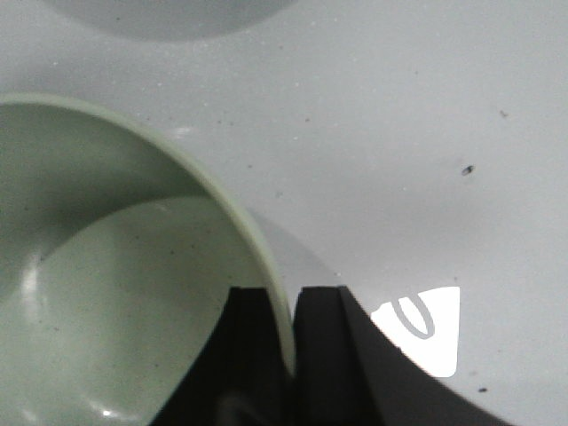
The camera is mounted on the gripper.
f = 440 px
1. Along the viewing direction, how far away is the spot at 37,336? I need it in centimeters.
15.0
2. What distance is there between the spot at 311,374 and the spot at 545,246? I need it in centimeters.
11.8
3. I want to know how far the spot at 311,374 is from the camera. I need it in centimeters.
8.0
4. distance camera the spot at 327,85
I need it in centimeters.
15.9
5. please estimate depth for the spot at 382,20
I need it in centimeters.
15.6
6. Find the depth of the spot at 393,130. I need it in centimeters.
15.9
